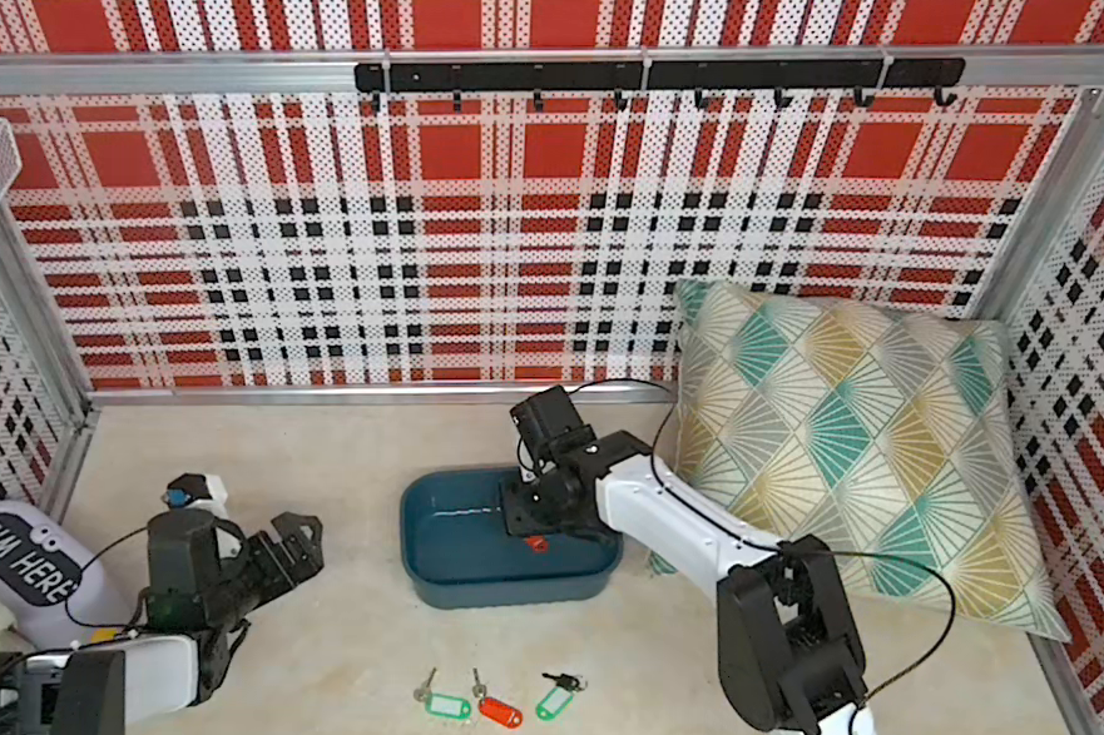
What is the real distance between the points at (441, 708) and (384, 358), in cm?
52.9
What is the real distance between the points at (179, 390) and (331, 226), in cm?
36.1
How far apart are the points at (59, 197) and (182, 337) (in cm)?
24.0
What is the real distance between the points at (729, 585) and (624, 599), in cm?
38.0
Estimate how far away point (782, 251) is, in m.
1.133
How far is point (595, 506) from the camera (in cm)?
82.6
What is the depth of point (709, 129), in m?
0.999
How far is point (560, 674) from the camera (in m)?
0.974
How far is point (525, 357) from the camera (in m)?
1.279
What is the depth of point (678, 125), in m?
0.993
